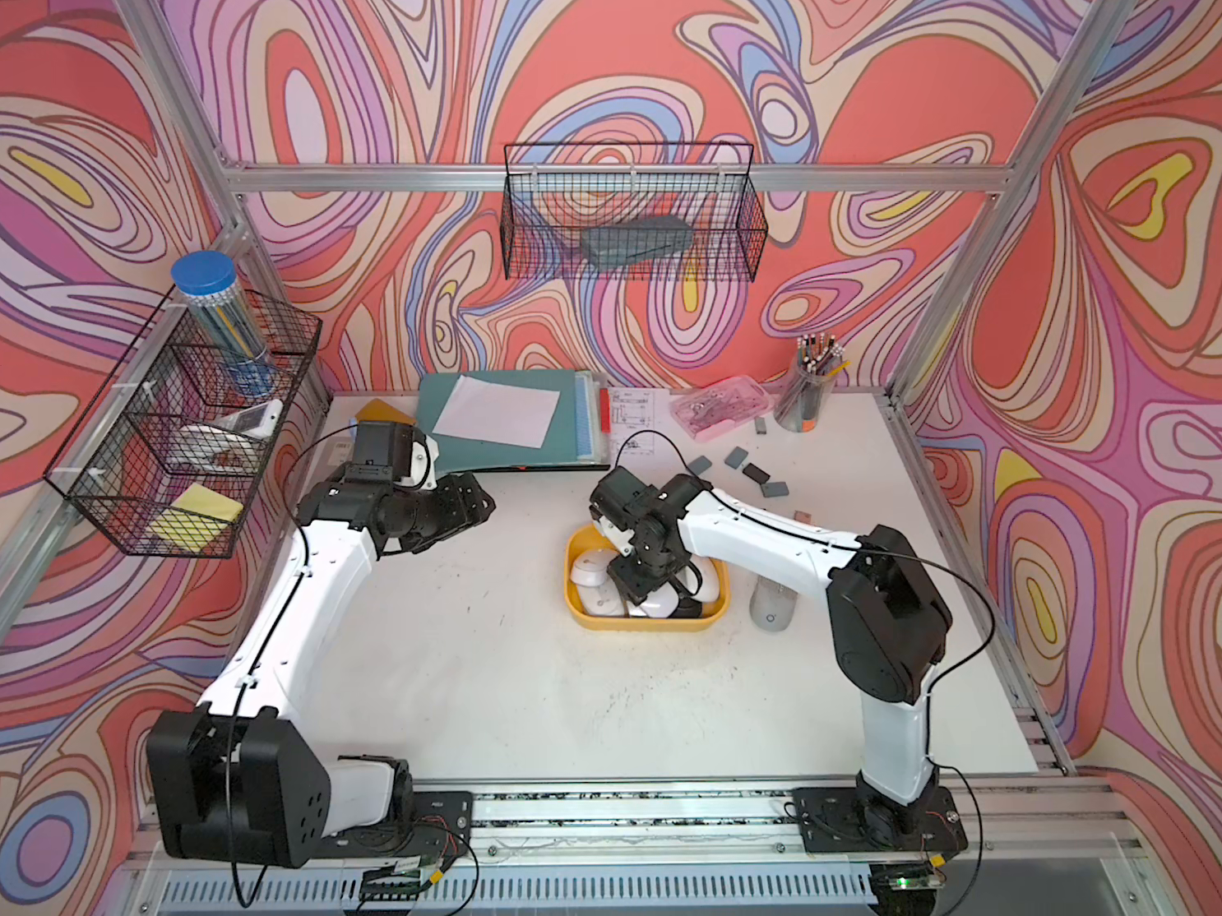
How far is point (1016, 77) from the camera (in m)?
0.82
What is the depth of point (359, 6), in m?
0.77
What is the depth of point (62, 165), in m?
0.65
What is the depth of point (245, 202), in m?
0.94
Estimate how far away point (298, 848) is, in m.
0.42
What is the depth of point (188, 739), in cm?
39.5
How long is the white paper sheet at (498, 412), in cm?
21.5
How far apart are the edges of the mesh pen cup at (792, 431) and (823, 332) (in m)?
0.19
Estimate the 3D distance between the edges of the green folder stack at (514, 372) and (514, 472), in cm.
22.6
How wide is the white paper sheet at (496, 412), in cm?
13.8
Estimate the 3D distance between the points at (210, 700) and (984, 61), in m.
1.13
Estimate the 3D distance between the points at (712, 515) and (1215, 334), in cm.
56.7
